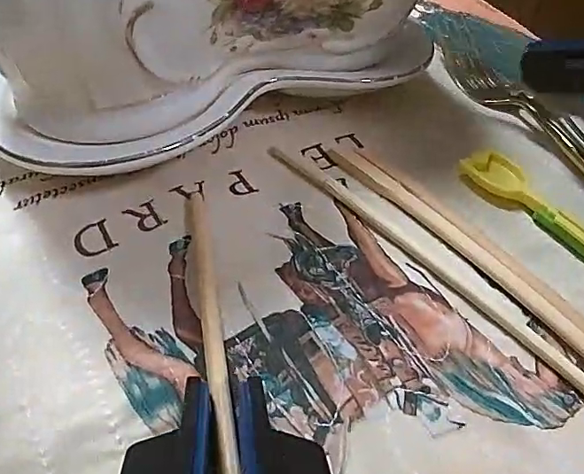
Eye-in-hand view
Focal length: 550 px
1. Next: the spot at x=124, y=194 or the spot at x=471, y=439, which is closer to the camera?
The spot at x=471, y=439
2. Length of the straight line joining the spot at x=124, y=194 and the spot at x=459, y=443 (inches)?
5 inches
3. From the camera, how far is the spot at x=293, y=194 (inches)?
7 inches
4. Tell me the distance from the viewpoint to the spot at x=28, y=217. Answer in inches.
6 inches
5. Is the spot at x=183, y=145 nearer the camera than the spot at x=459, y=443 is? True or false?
False
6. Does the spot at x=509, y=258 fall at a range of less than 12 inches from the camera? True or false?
True
